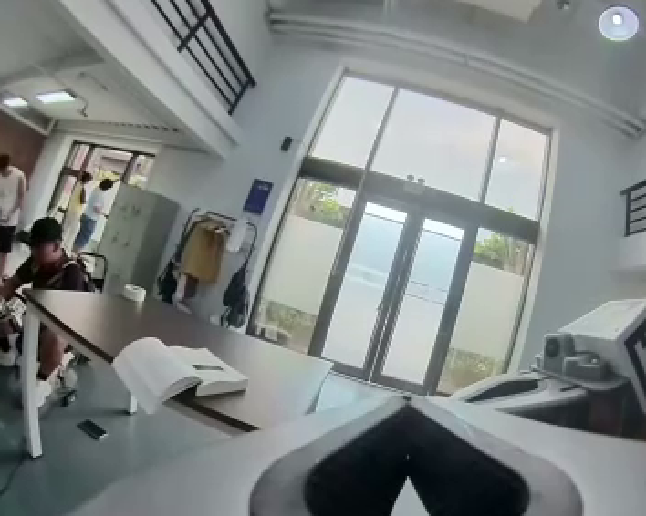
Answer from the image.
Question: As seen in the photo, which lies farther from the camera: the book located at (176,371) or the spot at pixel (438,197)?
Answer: the spot at pixel (438,197)

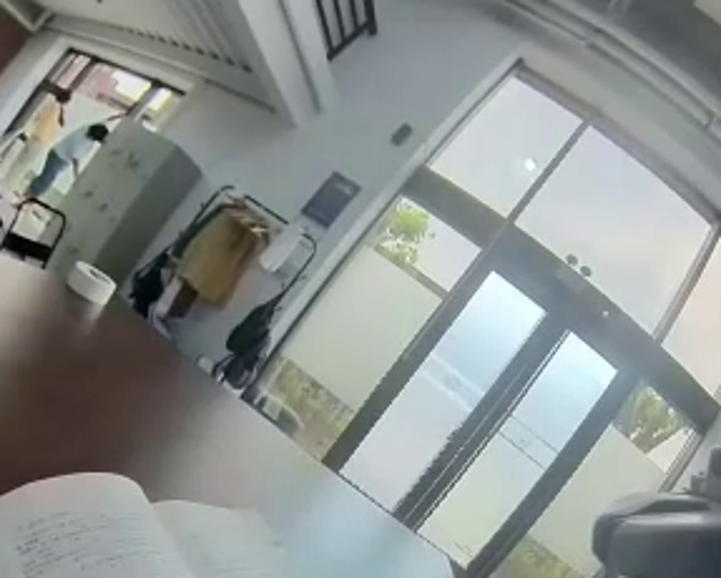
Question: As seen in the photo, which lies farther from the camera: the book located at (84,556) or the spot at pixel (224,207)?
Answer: the spot at pixel (224,207)

